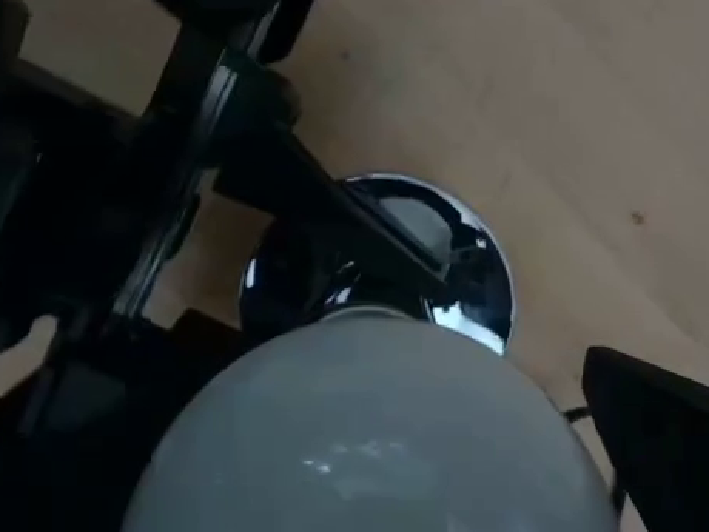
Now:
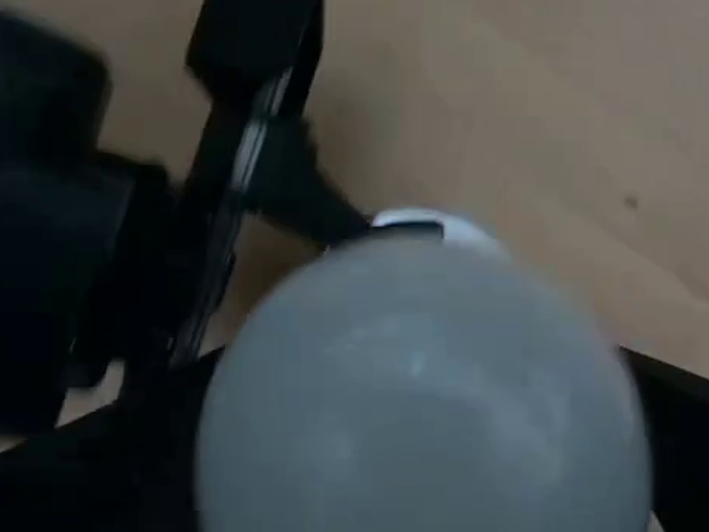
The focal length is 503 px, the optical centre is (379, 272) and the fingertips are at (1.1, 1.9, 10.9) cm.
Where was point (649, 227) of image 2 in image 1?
[648, 249]
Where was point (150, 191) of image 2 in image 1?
[89, 138]
